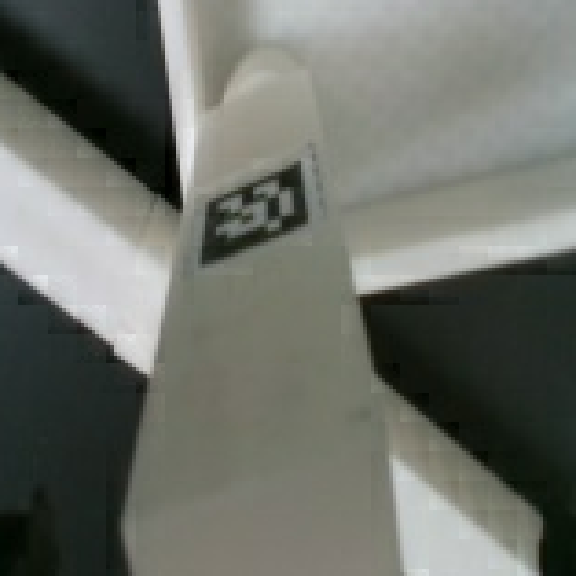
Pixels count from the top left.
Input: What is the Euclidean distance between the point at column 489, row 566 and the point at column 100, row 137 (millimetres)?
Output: 152 mm.
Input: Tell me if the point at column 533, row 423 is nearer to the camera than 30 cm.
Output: Yes.
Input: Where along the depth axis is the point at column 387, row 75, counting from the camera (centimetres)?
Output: 18.8 cm.
